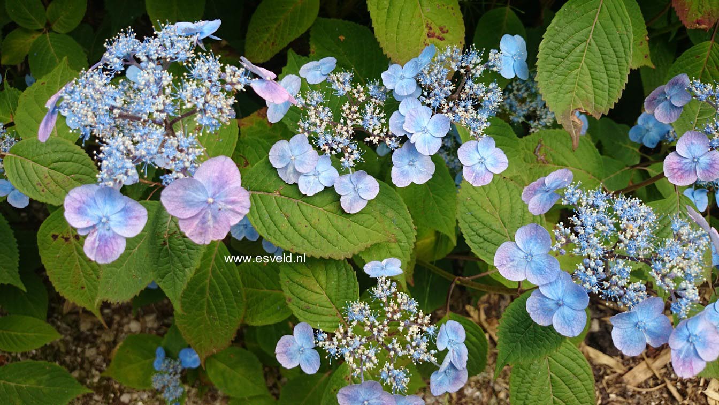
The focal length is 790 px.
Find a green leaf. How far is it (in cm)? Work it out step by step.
Location: (313, 217)
Endpoints: (250, 200), (395, 238)
Span in pixels = sqrt((395 - 250)^2 + (238 - 200)^2) = 150 px
Actual span: about 7.0 cm
Depth = focal length * actual span / span in pixels = 790 * 7.0 / 150 = 36.9 cm
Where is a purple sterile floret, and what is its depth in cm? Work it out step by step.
Location: (208, 200)
Endpoints: (180, 226), (238, 172)
Span in pixels = sqrt((238 - 180)^2 + (226 - 172)^2) = 79 px
Actual span: about 3.2 cm
Depth = focal length * actual span / span in pixels = 790 * 3.2 / 79 = 32.0 cm
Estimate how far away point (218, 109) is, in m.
0.334
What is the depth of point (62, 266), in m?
0.401
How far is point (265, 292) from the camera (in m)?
0.451
